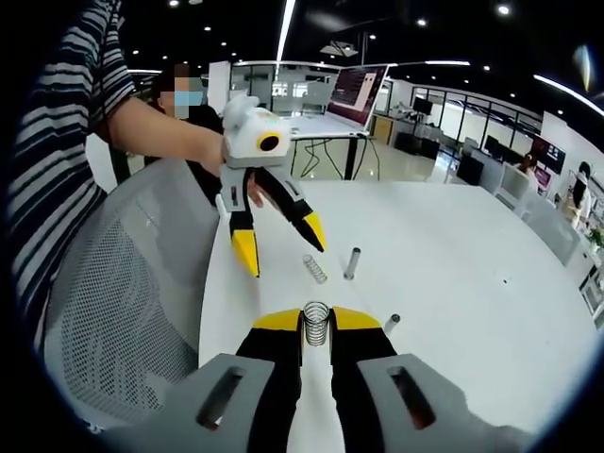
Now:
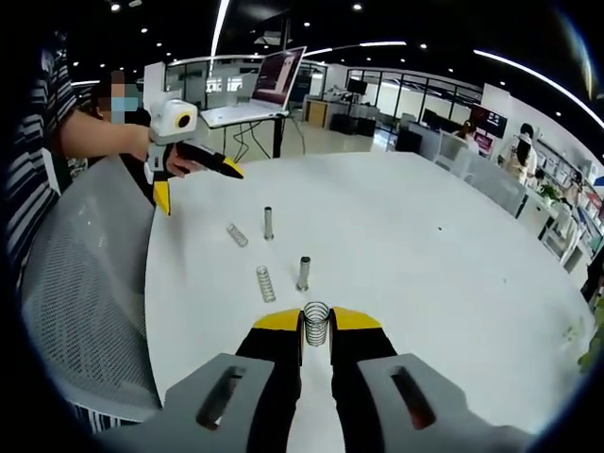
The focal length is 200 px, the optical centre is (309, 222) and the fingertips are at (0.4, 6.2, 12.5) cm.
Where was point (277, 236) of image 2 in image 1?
[357, 277]
